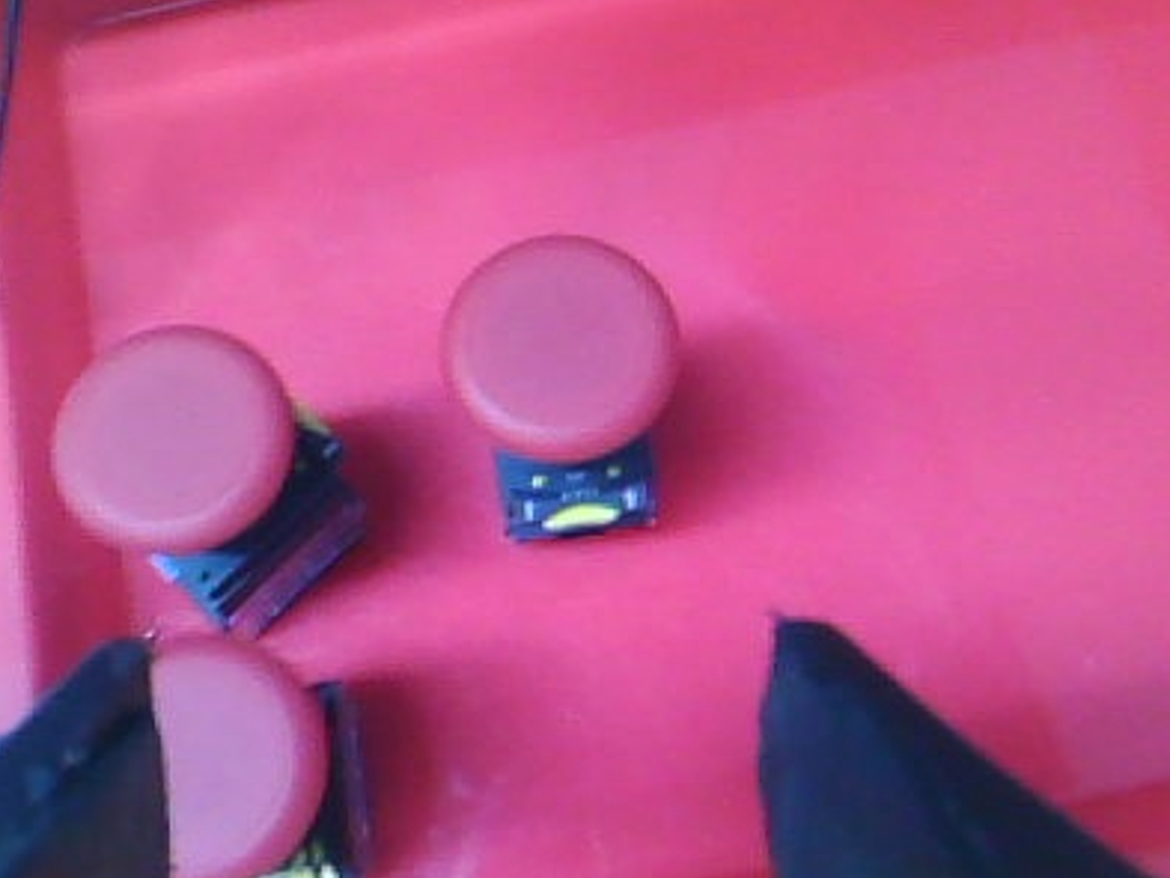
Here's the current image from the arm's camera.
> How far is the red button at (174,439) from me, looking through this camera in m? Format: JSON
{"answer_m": 0.231}
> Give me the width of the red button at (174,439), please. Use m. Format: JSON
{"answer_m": 0.038}
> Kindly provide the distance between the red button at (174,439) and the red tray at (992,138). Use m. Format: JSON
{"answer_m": 0.195}
